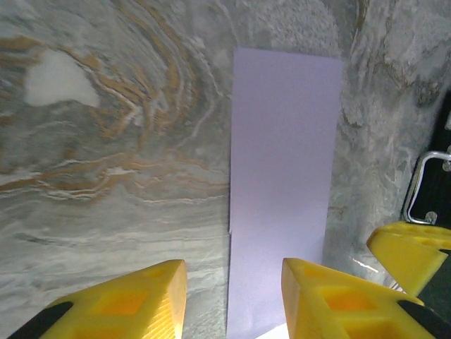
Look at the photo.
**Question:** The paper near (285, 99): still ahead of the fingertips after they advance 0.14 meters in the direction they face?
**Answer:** Nope.

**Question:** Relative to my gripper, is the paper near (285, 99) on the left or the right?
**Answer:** Right.

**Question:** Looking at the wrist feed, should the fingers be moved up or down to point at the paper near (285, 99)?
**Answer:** Up.

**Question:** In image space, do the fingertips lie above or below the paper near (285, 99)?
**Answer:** Below.

